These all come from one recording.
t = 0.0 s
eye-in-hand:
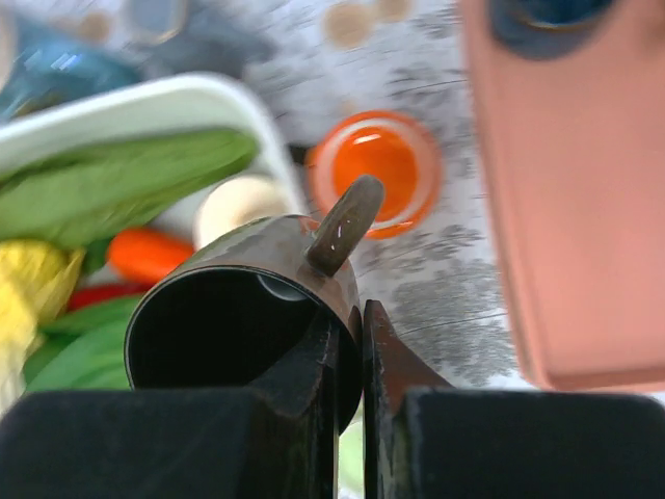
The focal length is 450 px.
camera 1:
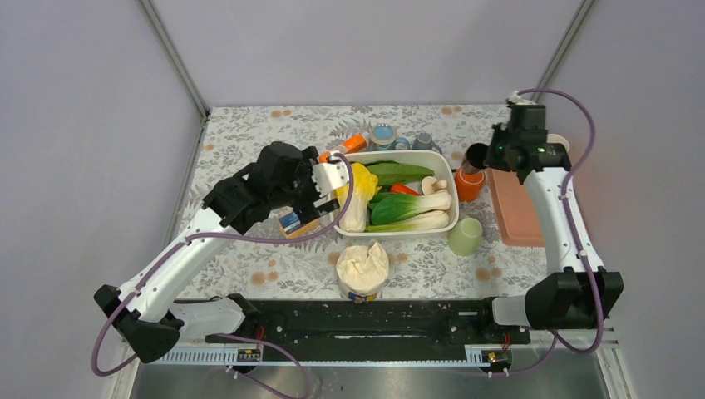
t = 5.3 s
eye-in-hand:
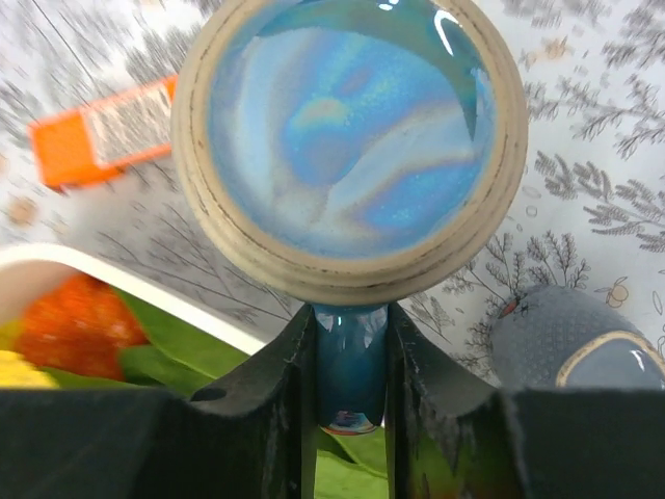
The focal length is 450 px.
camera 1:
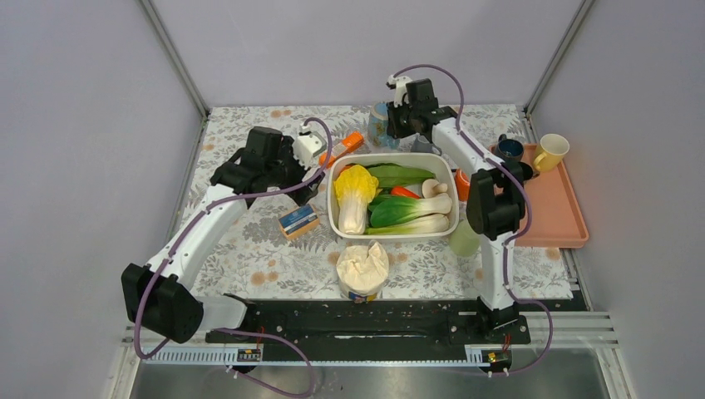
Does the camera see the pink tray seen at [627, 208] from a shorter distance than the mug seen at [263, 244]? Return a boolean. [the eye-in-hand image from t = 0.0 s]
False
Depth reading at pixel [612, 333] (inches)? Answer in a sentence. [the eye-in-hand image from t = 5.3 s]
The scene depth at pixel [612, 333] is 6.8 inches.
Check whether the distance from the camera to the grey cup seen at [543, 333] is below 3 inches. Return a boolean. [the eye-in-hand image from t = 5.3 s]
False
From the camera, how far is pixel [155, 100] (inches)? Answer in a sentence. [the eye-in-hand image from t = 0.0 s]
Judging by eye, pixel [155, 100] is 12.5 inches from the camera.
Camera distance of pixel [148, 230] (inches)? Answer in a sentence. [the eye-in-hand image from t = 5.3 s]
Looking through the camera, pixel [148, 230] is about 11.6 inches away.
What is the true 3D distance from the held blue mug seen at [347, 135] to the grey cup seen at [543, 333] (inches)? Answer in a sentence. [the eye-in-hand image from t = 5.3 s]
A straight line from the held blue mug seen at [347, 135] to the grey cup seen at [543, 333] would be 5.8 inches long.
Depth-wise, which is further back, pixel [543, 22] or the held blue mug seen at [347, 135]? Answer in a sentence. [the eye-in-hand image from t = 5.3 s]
Comparing the held blue mug seen at [347, 135] and pixel [543, 22], the more distant object is pixel [543, 22].
